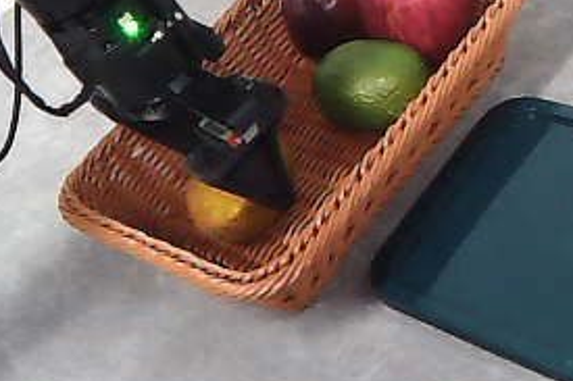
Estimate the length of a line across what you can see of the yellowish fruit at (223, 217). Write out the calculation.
Physical span ≈ 4.8 cm
Edges: (186, 203), (262, 232)
Span in pixels = sqrt((262 - 186)^2 + (232 - 203)^2) = 81 px
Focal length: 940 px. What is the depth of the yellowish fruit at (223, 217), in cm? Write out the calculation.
Distance = focal length * physical span / span in pixels = 940 * 4.8 / 81 = 55.7 cm
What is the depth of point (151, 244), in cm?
51.4
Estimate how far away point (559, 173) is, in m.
0.523
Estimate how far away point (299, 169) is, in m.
0.586
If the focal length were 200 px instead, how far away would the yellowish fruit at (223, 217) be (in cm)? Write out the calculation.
Distance = focal length * physical span / span in pixels = 200 * 4.8 / 81 = 11.9 cm
